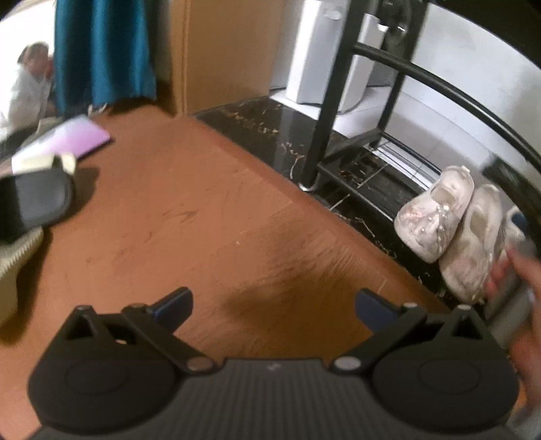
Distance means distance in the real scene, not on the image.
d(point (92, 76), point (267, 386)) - 73 cm
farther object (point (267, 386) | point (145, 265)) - Point (145, 265)
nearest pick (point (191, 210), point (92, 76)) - Point (191, 210)
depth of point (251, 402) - 4 cm
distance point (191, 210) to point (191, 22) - 42 cm
